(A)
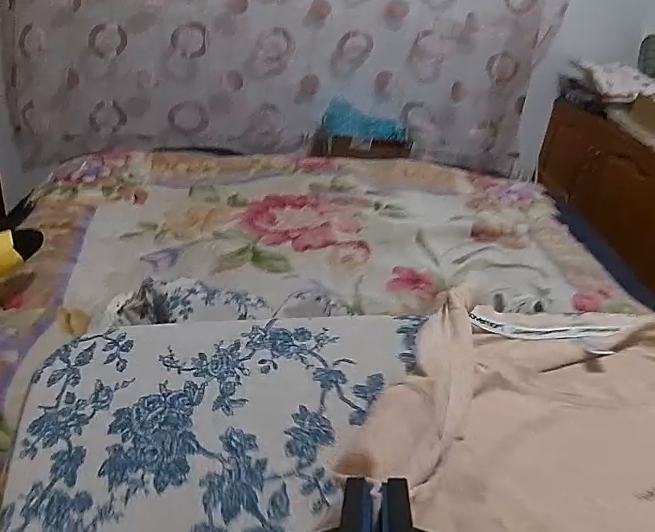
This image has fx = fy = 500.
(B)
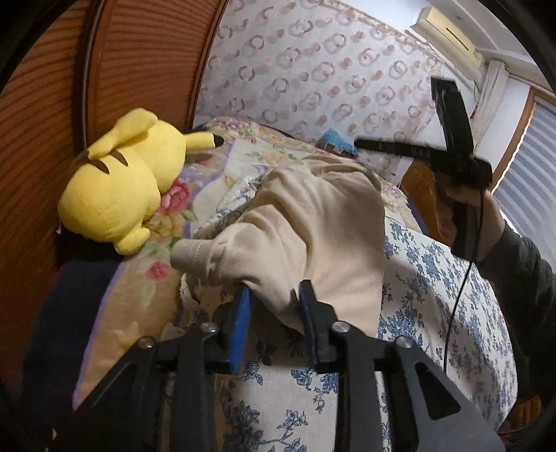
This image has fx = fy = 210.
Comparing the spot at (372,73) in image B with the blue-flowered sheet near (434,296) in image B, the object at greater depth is the spot at (372,73) in image B.
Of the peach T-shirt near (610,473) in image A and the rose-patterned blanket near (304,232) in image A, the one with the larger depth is the rose-patterned blanket.
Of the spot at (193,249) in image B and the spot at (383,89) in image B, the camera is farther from the spot at (383,89) in image B.
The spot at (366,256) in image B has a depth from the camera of 18.4 centimeters.
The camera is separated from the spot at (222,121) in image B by 105.0 centimeters.
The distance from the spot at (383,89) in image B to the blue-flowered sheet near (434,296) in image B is 198.5 centimeters.
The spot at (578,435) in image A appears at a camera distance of 23.9 centimeters.
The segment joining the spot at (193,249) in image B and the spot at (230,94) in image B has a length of 196.7 centimeters.
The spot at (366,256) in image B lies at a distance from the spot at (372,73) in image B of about 201.1 centimeters.
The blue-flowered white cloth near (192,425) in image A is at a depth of 22.6 centimeters.
